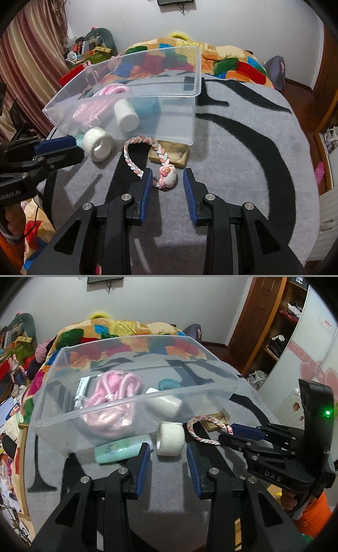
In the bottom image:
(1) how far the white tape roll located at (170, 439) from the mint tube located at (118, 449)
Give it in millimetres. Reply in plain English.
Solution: As the crow flies, the white tape roll located at (170, 439) to the mint tube located at (118, 449) is 60 mm.
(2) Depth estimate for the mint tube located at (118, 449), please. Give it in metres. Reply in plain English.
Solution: The camera sees the mint tube located at (118, 449) at a depth of 0.133 m.
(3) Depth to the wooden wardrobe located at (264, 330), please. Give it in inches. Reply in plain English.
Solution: The camera is separated from the wooden wardrobe located at (264, 330) by 32.2 in.
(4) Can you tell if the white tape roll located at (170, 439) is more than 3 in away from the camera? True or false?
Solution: True.
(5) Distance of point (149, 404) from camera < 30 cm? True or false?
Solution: True.
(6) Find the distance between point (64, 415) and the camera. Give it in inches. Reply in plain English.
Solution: In camera coordinates, point (64, 415) has a depth of 3.2 in.
